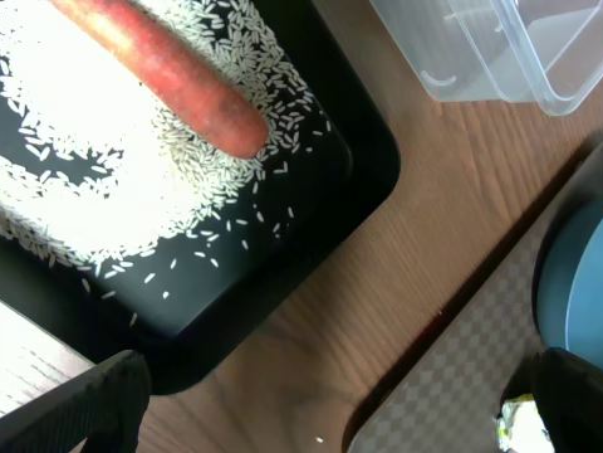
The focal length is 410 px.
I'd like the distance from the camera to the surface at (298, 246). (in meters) Its depth is about 0.249 m.
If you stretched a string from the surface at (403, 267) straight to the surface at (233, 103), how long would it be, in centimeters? Roughly 17.4 cm.
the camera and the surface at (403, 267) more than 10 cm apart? yes
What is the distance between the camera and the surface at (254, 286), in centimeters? The depth is 24.2 cm.
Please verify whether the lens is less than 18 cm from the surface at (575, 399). yes
